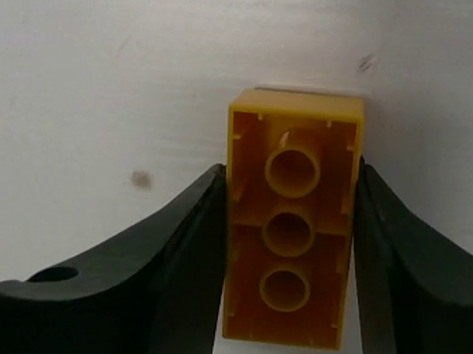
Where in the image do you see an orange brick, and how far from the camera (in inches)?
(288,227), 5.3 inches

